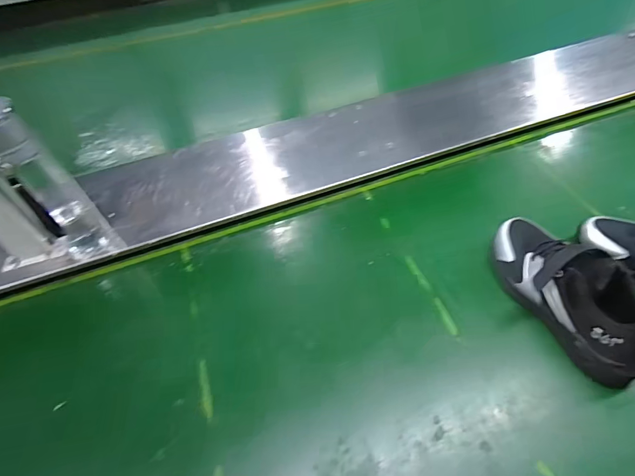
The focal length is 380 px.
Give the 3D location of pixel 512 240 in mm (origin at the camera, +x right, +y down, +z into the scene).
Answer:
(285, 4, 535)

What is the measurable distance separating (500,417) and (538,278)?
171 mm

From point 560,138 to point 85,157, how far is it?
2.326 metres

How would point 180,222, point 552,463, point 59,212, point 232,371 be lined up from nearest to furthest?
point 552,463 < point 232,371 < point 59,212 < point 180,222

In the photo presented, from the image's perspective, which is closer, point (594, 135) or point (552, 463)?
point (552, 463)

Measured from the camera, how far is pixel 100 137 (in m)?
2.429

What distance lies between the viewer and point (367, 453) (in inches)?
16.30

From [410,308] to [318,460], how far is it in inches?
8.80

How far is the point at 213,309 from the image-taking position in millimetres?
557

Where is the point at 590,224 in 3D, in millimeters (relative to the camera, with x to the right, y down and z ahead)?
(409, -20, 540)

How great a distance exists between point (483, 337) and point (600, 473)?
17.9 centimetres

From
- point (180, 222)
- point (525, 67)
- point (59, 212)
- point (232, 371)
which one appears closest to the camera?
point (232, 371)

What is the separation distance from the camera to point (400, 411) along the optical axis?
17.32 inches

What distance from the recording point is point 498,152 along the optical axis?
29.20 inches

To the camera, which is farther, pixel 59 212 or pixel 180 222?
pixel 180 222

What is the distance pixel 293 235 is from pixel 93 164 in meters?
1.934

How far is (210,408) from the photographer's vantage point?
471mm

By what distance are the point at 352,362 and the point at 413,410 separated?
0.093m

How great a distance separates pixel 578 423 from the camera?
416 mm

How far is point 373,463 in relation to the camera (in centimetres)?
40.7

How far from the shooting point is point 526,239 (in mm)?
532

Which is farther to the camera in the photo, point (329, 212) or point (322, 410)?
point (329, 212)

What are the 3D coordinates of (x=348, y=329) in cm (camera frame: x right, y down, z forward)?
(4.4, 12.7, 52.2)
